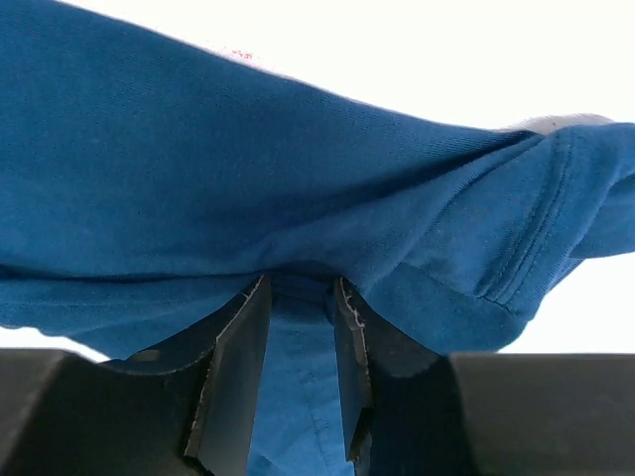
What's the distance to the navy cloth near (x=248, y=159) from the camera position? Answer in a sentence. Write "NOT_FOUND" for anything that's not in the picture.
Answer: The navy cloth near (x=248, y=159) has a depth from the camera of 122mm.
What's the range from the camera to the surface at (x=34, y=22)? Answer in a sentence.
Answer: Along the camera's viewing axis, the surface at (x=34, y=22) is 102mm out.
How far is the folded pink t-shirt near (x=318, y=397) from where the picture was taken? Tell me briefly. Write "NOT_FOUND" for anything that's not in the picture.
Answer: NOT_FOUND
So is the surface at (x=599, y=238) further from the camera than 300mm, would you say?
Answer: No
